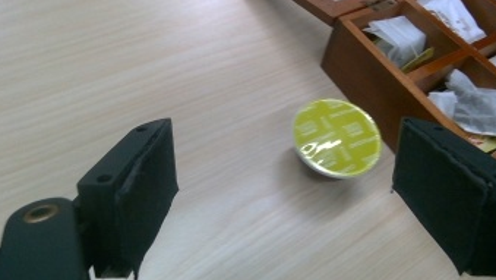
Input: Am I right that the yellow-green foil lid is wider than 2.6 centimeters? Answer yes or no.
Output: yes
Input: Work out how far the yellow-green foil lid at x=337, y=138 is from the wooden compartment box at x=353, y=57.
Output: ~6.7 centimeters
